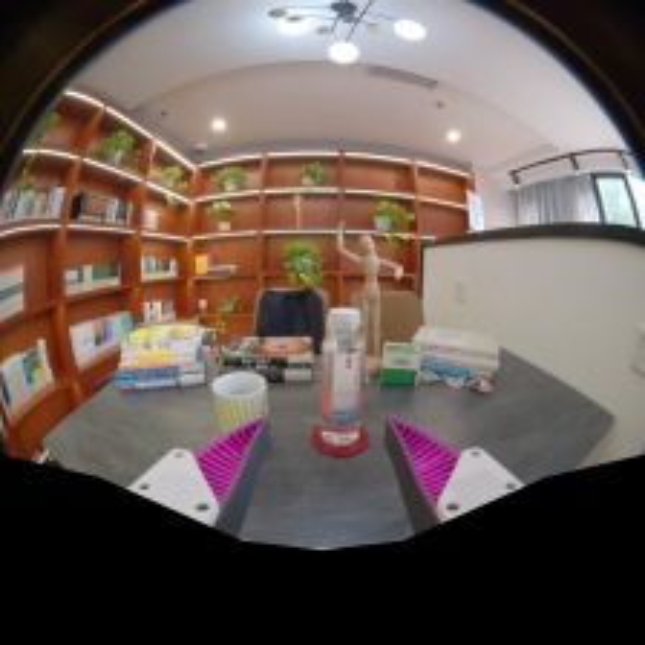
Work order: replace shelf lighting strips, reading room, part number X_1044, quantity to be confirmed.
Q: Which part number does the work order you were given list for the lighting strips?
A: The work order lists part number X_1044.
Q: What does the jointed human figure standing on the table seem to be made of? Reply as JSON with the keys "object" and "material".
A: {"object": "jointed human figure", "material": "wood"}
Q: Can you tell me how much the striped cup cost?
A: Can't tell from the photo.
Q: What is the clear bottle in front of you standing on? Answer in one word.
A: Coaster
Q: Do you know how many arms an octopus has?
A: An octopus has eight arms.
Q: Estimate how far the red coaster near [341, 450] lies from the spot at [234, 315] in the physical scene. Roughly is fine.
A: Roughly 2.5 meters.
